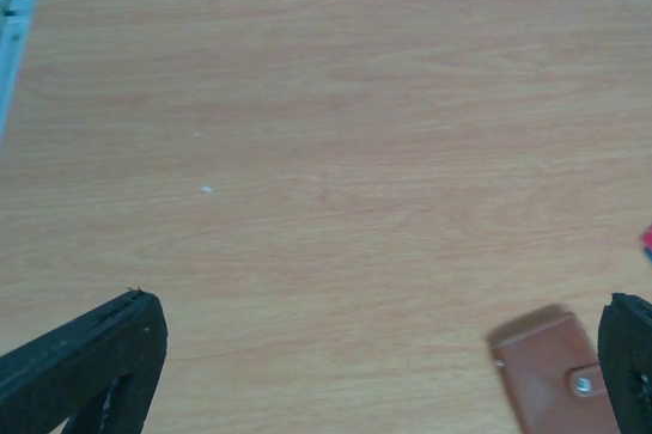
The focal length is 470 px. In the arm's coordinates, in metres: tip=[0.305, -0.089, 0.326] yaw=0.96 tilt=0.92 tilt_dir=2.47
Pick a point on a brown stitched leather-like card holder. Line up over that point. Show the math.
Brown stitched leather-like card holder: pixel (546, 361)
Going straight down, the gripper lands at: (352, 370)
Error right in the image: about 0.157 m
Error up in the image: about 0.009 m
Image right, in the arm's axes = (cos(yaw), sin(yaw)) = (cos(0.96), sin(0.96)) = (0.574, 0.819)
Image up, in the arm's axes = (-sin(yaw), cos(yaw)) = (-0.819, 0.574)
Move = error right * image right + error up * image up = 0.157 * (0.574, 0.819) + 0.009 * (-0.819, 0.574) = (0.083, 0.134) m
New position = tip + move = (0.305, -0.089) + (0.083, 0.134) = (0.388, 0.045) m
Length of the move = sqrt(0.083^2 + 0.134^2) = 0.158 m
Lined up before the move (within 0.02 m)? 0.158 >= 0.02, so no
